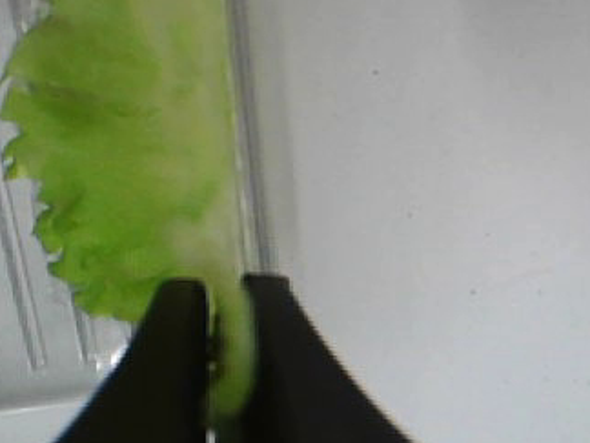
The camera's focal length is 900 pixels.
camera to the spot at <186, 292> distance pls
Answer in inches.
4.4 inches

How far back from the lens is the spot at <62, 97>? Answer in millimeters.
156 millimeters

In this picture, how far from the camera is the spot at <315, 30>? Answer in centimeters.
16.4 centimeters

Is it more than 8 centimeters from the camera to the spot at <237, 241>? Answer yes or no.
yes

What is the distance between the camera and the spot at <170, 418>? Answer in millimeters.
85 millimeters

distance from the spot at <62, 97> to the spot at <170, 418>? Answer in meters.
0.086 meters

